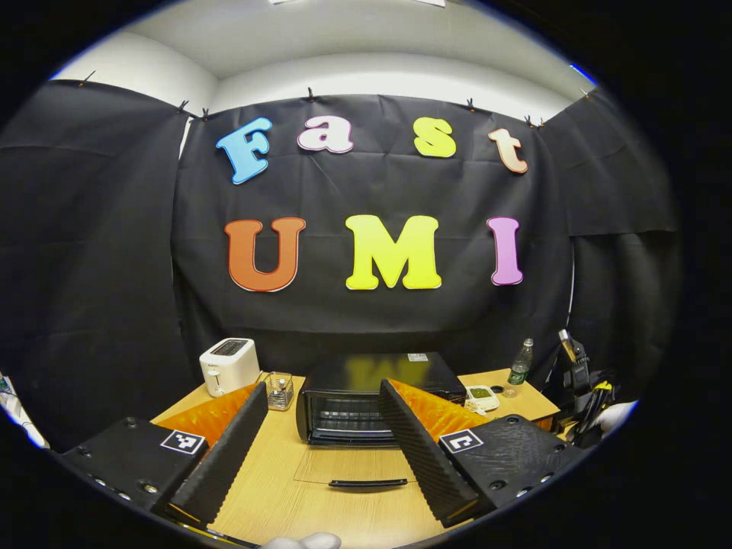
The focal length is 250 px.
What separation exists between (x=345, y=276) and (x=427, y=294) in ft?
0.993

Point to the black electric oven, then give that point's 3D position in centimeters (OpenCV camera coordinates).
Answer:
(368, 396), at (1.3, 25.3, 39.7)

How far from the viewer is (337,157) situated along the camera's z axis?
85.5 cm

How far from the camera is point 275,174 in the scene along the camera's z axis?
850mm

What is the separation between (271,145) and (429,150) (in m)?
0.668

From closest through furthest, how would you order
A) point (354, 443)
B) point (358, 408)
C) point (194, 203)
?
1. point (354, 443)
2. point (358, 408)
3. point (194, 203)

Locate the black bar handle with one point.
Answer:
[368, 483]

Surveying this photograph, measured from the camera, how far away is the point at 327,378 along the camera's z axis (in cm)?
45.7

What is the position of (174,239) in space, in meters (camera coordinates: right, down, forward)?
(-0.765, -0.174, 0.755)

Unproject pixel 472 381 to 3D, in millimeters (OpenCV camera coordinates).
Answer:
(393, 417, 725)

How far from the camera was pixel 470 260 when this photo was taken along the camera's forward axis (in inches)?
33.43

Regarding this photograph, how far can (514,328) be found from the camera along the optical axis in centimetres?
87.3

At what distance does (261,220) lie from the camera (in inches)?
33.14

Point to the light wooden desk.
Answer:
(330,512)

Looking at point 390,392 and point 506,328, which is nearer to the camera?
point 390,392

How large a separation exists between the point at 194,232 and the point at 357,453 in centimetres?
100.0

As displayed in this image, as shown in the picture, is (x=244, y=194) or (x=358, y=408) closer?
(x=358, y=408)

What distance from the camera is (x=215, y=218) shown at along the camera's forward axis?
0.812m

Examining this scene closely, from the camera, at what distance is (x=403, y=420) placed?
0.101 meters

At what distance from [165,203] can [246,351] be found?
753 millimetres
